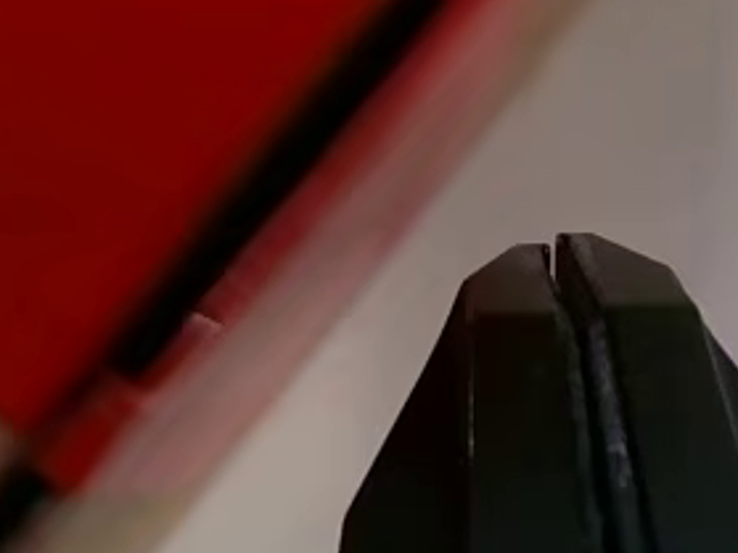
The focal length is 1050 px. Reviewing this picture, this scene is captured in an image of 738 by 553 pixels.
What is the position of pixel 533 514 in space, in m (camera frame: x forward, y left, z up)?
(0.062, -0.010, -0.014)

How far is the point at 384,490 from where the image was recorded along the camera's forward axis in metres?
0.066

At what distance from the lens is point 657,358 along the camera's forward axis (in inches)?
2.71

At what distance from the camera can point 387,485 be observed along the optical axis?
6.7 centimetres

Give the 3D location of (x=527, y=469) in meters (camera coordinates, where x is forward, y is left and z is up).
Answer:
(0.064, -0.010, -0.012)

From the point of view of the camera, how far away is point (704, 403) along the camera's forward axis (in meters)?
0.066

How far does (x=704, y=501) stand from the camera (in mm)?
62

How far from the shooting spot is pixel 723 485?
2.45 inches

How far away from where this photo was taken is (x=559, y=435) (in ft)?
0.216

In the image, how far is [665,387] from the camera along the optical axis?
0.220ft

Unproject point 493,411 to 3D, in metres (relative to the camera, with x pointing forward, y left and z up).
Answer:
(0.067, -0.008, -0.009)

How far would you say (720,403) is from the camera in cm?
6.7
